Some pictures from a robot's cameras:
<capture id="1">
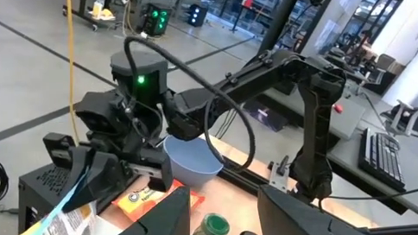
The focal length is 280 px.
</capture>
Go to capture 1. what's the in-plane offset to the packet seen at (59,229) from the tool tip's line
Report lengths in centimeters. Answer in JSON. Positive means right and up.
{"right_cm": -16, "up_cm": -13}
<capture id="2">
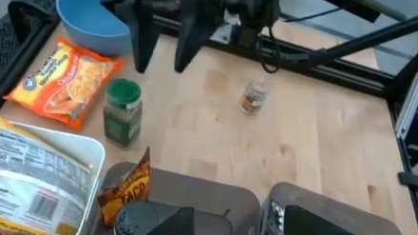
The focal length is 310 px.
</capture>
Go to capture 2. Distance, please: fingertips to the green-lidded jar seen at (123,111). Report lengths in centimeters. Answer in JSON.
{"result_cm": 33}
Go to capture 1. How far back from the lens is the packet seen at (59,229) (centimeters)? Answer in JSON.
{"result_cm": 30}
